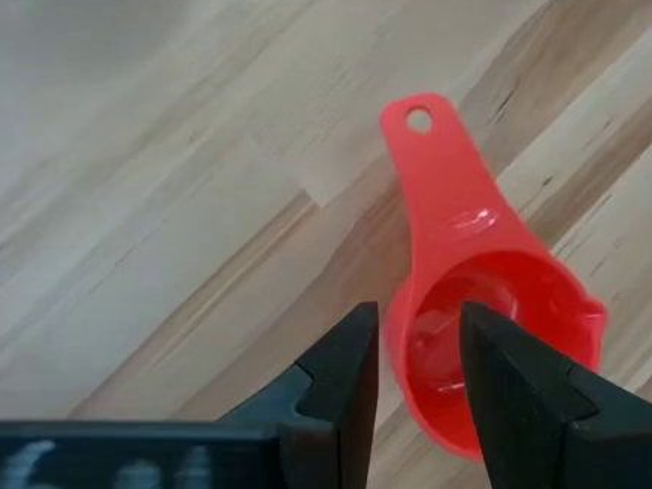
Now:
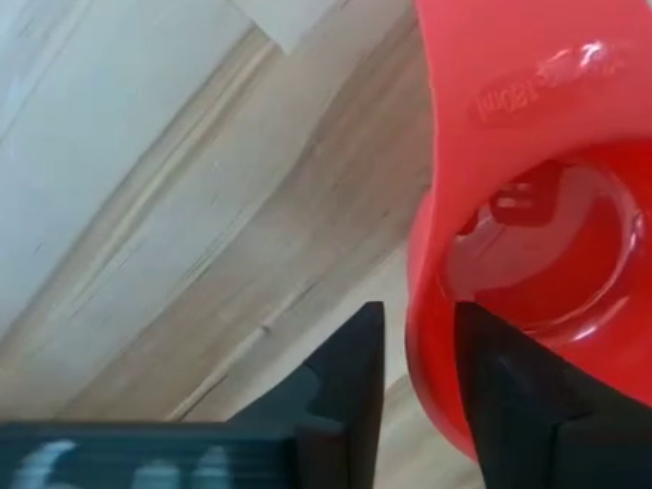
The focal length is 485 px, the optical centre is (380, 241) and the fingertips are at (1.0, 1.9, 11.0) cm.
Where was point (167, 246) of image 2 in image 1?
[227, 327]
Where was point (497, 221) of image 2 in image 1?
[440, 312]
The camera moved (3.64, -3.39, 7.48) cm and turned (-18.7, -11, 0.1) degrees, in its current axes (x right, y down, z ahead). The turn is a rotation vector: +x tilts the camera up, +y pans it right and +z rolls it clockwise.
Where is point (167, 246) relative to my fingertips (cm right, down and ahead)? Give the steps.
In image 1: (227, 327)
Lens distortion: small
Without the rotation = (227, 327) rotated by (18.7, 11, -0.1) degrees = (326, 167)
Disparity in x = 326 - 167 = 159 px
Pixels from centre = 326 - 380 = -54 px
Depth = (focal length · move right - pixels from centre · move ahead) / disparity = (485 · 3.64 - (-54) · 7.48) / 159 = (1765.4 - (-403.92)) / 159 = 2169.32 / 159 = 13.6 cm
Right of the camera = (x - centre x) · depth / focal length = (167 - 380) · 13.6 / 485 = -6.0 cm
Down from the camera = (y - centre y) · depth / focal length = (246 - 241) · 13.6 / 485 = 0.1 cm
From the fingertips = (right, down, depth) - fingertips = (-6.0, 0.1, 13.6) - (1.0, 1.9, 11.0) = (-7.0, -1.8, 2.6) cm
Between the fingers? no
